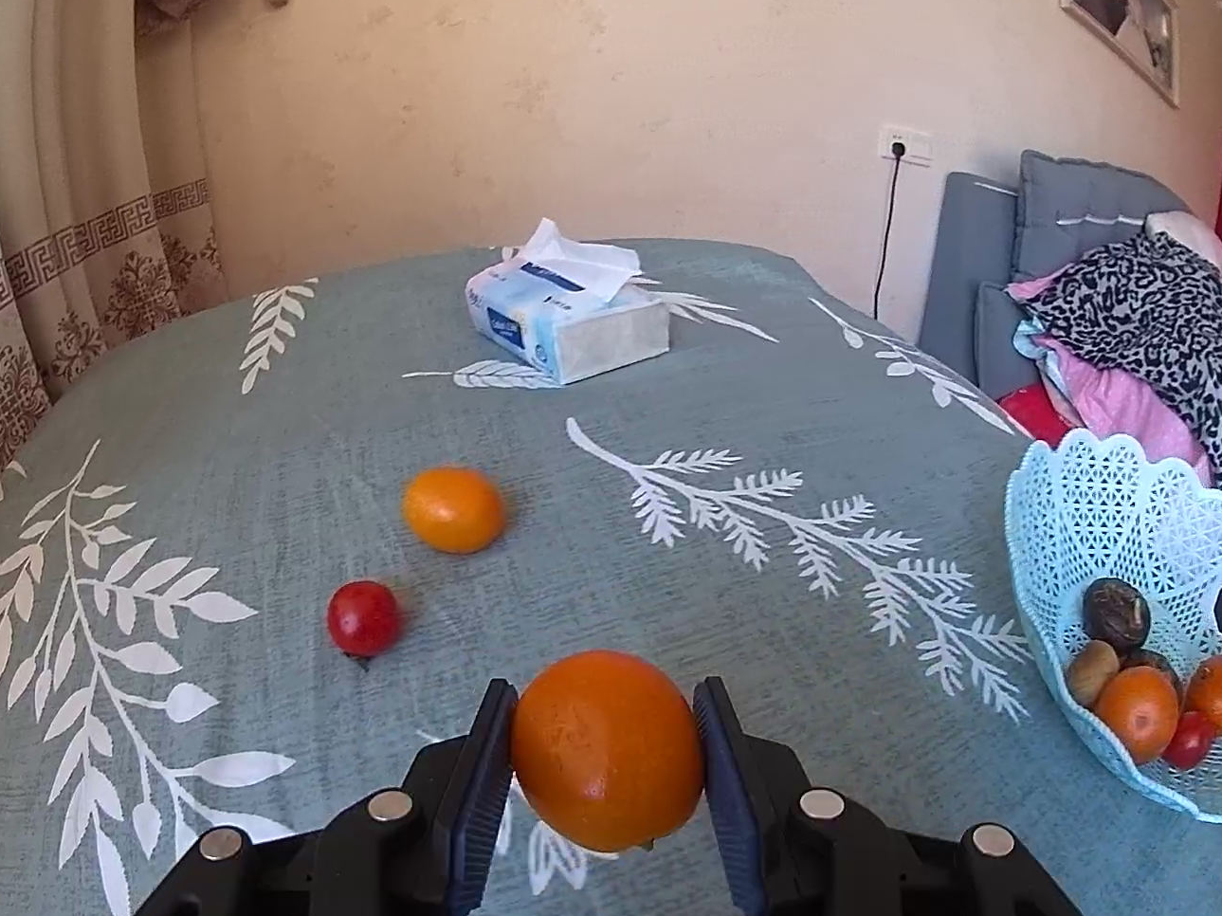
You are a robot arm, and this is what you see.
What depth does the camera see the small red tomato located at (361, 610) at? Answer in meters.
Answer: 0.199 meters
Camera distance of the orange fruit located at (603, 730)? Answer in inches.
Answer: 4.0 inches
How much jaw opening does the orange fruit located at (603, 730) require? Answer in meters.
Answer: 0.035 meters
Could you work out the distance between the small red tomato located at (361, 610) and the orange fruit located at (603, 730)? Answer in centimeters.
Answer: 13.3 centimeters
